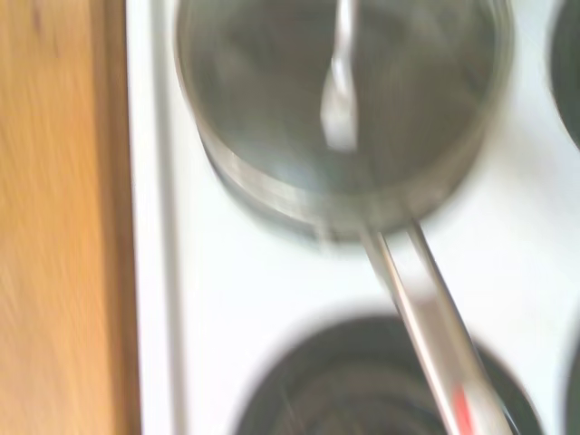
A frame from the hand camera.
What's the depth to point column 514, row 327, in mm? 343
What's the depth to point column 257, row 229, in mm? 346
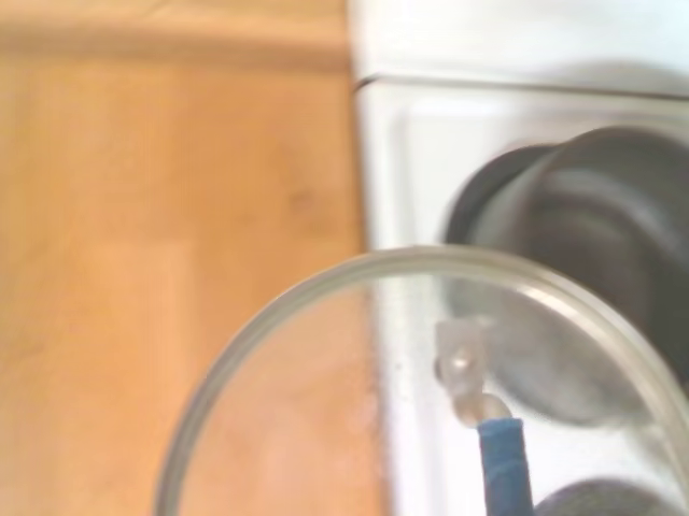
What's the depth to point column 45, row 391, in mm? 344
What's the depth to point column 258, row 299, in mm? 382
